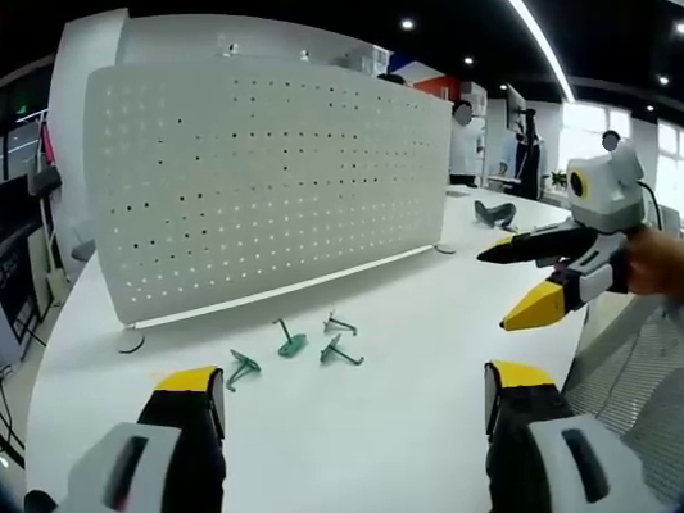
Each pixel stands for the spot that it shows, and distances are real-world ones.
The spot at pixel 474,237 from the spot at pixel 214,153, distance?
729 mm
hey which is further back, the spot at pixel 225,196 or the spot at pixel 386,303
the spot at pixel 386,303
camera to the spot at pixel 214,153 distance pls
314 mm
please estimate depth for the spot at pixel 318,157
407 mm
